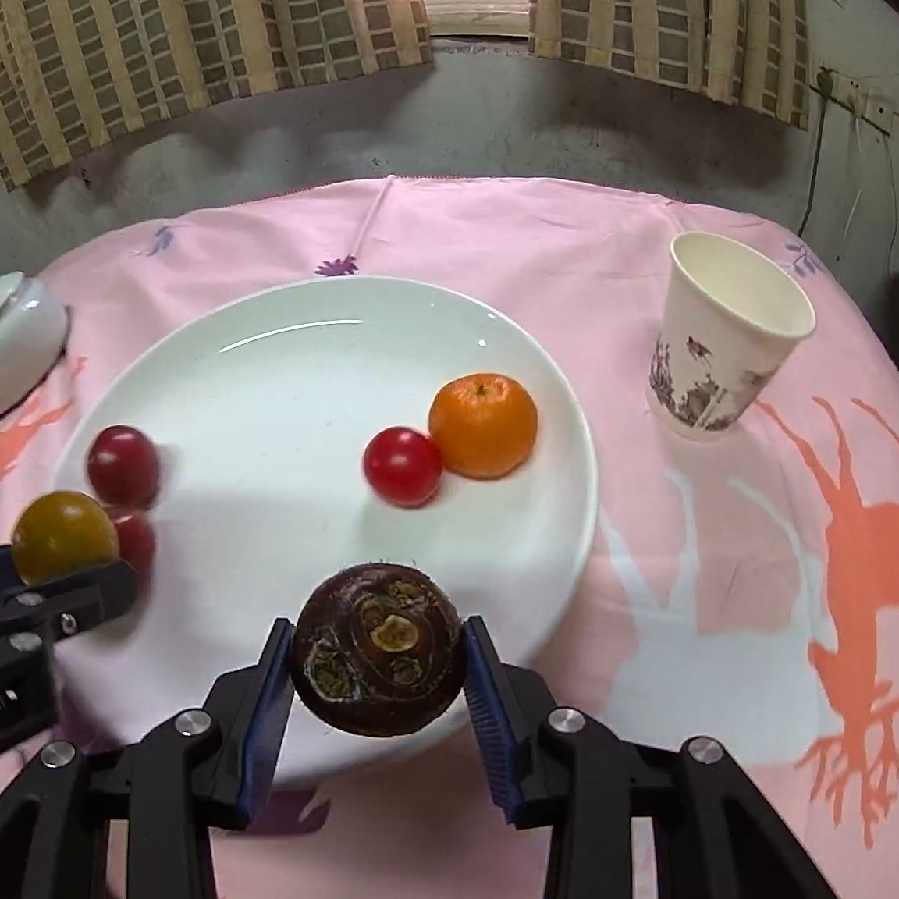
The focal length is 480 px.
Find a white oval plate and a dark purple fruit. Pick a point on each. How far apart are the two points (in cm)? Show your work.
White oval plate: at (264, 399), depth ≈ 24.8 cm
Dark purple fruit: at (377, 667), depth ≈ 10.3 cm
Offset across the image ≈ 11.3 cm
Depth offset = 24.8 - 10.3 = 14.5 cm
Distance = √(offset across the image² + depth offset²) = √(11.3² + 14.5²) = 18.4 cm
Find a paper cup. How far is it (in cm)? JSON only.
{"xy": [737, 314], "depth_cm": 12.9}
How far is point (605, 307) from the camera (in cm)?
24.8
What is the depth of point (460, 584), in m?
0.18
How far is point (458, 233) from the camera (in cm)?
30.5
